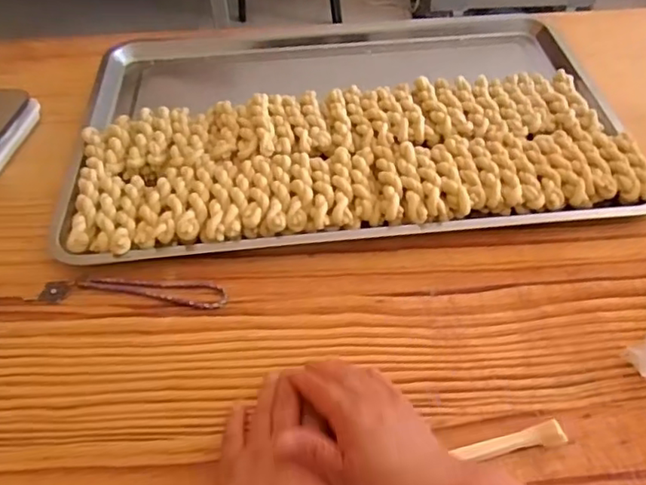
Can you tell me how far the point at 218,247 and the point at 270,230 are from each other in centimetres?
4.9

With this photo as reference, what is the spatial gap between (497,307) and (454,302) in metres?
0.036

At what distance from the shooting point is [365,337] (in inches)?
18.68

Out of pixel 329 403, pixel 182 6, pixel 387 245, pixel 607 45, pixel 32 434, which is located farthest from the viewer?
pixel 182 6

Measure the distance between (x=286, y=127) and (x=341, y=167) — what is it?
82 mm

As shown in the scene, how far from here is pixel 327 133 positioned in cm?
60.6

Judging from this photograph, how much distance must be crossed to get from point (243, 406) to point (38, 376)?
0.535ft

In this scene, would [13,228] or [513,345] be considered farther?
[13,228]

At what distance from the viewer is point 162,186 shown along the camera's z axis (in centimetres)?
56.0

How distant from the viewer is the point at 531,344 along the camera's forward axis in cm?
46.9

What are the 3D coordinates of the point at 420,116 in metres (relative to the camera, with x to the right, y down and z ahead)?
(0.099, -0.127, 0.602)

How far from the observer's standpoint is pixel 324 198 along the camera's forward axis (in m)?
0.543

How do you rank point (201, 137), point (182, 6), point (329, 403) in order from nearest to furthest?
point (329, 403)
point (201, 137)
point (182, 6)

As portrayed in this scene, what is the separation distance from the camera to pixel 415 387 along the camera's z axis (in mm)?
444

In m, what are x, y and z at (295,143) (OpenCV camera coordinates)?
(-0.026, -0.098, 0.601)

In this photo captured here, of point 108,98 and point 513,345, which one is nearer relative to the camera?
point 513,345

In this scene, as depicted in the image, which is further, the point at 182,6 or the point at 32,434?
the point at 182,6

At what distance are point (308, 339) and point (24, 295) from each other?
241mm

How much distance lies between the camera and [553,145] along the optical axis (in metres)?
0.569

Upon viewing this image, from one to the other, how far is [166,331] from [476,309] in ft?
0.827

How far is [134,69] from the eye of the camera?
0.728 metres

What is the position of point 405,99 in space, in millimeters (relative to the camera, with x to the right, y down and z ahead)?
(88, -150, 628)

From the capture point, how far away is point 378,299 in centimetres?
50.3
